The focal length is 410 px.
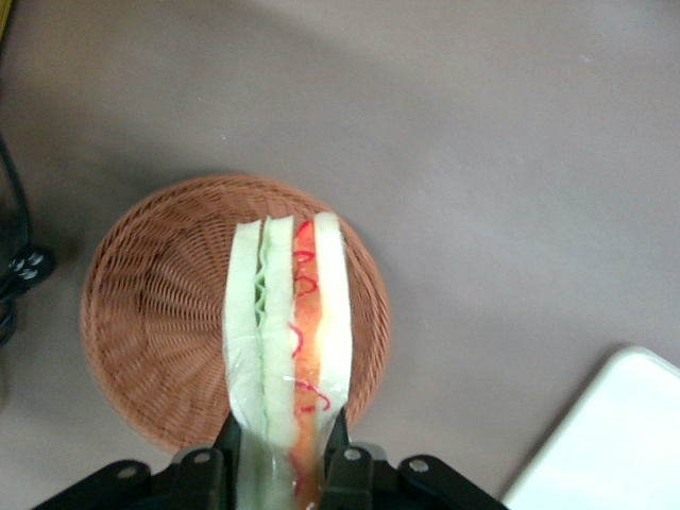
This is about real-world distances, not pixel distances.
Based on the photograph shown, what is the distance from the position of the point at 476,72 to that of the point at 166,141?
1.022ft

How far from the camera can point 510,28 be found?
392mm

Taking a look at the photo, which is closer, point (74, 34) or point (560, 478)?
point (74, 34)

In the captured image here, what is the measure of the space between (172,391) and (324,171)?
0.281 metres

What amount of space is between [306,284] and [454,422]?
383 mm

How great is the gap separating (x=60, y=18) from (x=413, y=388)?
1.671 feet

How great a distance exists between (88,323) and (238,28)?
1.027 feet

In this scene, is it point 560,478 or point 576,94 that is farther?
point 560,478

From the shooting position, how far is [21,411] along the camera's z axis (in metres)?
0.458

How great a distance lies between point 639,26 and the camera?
1.294 feet

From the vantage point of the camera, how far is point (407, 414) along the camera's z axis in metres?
0.464

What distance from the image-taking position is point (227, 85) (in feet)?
1.303

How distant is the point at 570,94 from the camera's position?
1.325 feet

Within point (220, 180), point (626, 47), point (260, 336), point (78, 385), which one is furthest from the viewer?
point (78, 385)

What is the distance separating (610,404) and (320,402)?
465mm

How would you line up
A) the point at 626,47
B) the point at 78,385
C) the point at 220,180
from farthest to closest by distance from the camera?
the point at 78,385
the point at 626,47
the point at 220,180

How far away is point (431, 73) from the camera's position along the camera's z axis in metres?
0.398

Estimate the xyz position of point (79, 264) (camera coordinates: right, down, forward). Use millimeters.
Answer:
(-275, 4, 427)

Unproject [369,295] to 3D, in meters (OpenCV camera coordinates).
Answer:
(0.024, 0.033, 0.383)

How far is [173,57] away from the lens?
392 millimetres

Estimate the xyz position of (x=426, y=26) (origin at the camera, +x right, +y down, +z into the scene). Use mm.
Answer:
(80, -224, 391)

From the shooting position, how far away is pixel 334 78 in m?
0.398

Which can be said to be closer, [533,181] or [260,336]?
[260,336]
